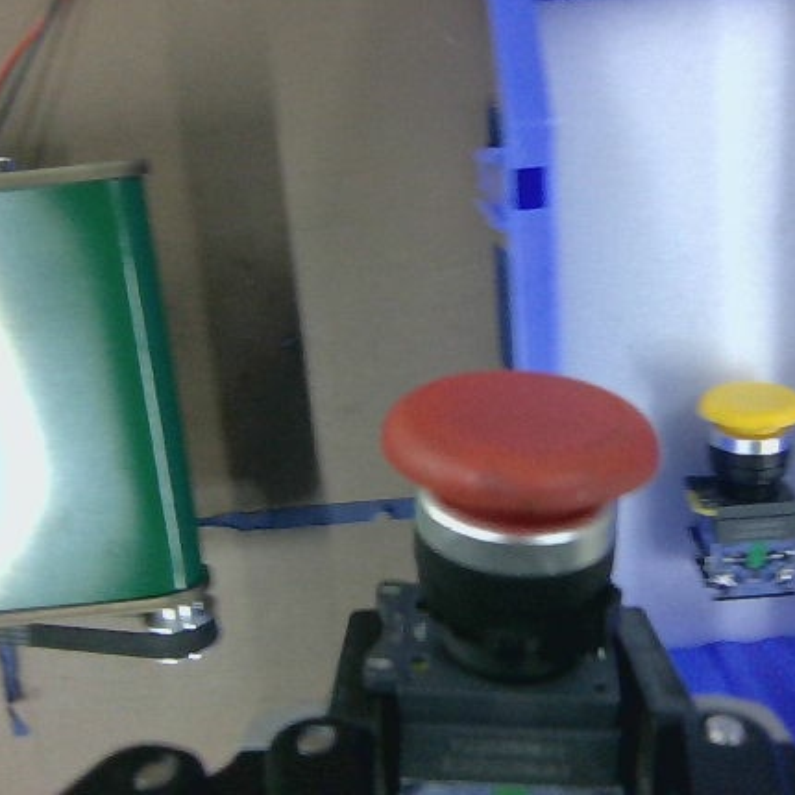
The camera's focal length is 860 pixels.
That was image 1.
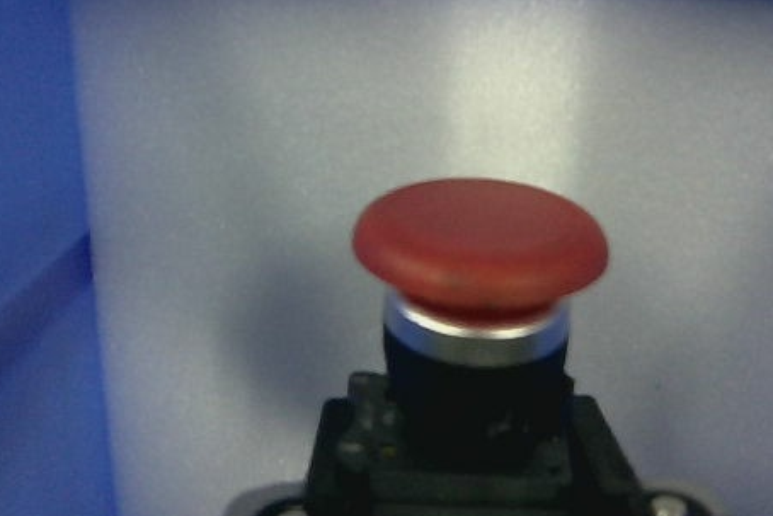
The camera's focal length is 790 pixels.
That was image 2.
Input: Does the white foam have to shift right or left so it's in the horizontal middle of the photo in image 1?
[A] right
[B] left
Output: [B]
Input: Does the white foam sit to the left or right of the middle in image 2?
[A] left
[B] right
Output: [B]
